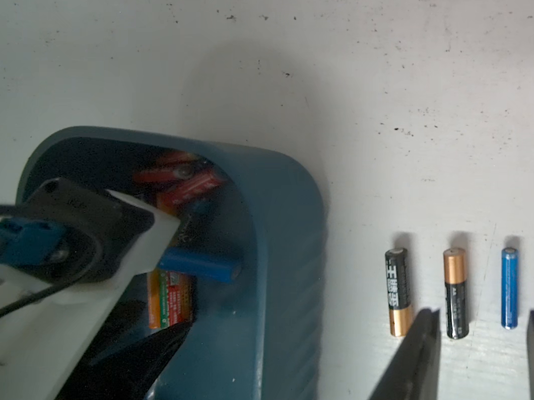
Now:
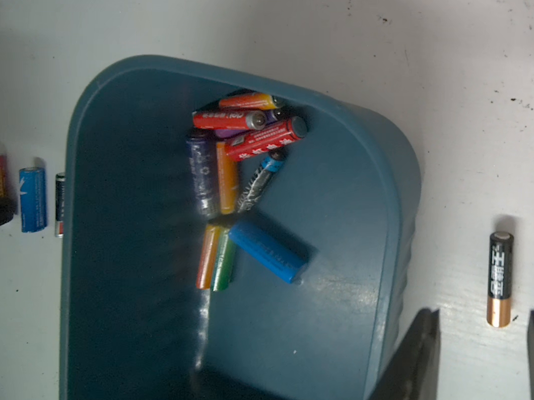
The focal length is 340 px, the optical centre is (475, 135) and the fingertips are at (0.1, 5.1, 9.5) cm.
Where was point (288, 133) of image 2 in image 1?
[210, 178]
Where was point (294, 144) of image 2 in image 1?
[219, 188]
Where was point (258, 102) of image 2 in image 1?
[182, 156]
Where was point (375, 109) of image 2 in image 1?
[284, 150]
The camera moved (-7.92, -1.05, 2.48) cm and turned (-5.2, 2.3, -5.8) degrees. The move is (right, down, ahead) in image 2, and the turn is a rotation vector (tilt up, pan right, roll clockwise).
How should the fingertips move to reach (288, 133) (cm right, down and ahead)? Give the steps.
In image 1: (210, 178)
Lens distortion: small
Without the rotation = (210, 178) rotated by (5.2, -2.3, 5.8) degrees = (187, 119)
Shift in x = 187 − 288 = -101 px
Pixels from centre = 187 − 475 = -288 px
Depth = (focal length × move right − pixels from centre × move ahead) / shift = (340 × (-7.92) − (-288) × 2.48) / (-101) = (-2692.8 − (-714.24)) / (-101) = -1978.56 / (-101) = 19.6 cm
Right of the camera = (x − centre x) × depth / focal length = (288 − 475) × 19.6 / 340 = -10.8 cm
Down from the camera = (y − centre y) × depth / focal length = (133 − 135) × 19.6 / 340 = -0.1 cm
From the fingertips = (right, down, depth) − fingertips = (-10.8, -0.1, 19.6) − (0.1, 5.1, 9.5) = (-10.9, -5.2, 10.1) cm
Between the fingers? no
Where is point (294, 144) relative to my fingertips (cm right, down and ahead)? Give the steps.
In image 1: (219, 188)
Lens distortion: small
Without the rotation = (219, 188) rotated by (5.2, -2.3, 5.8) degrees = (196, 131)
Shift in x = 196 − 294 = -98 px
Pixels from centre = 196 − 475 = -279 px
Depth = (focal length × move right − pixels from centre × move ahead) / shift = (340 × (-7.92) − (-279) × 2.48) / (-98) = (-2692.8 − (-691.92)) / (-98) = -2000.88 / (-98) = 20.4 cm
Right of the camera = (x − centre x) × depth / focal length = (294 − 475) × 20.4 / 340 = -10.9 cm
Down from the camera = (y − centre y) × depth / focal length = (144 − 135) × 20.4 / 340 = 0.5 cm
From the fingertips = (right, down, depth) − fingertips = (-10.9, 0.5, 20.4) − (0.1, 5.1, 9.5) = (-11.0, -4.6, 10.9) cm
Between the fingers? no
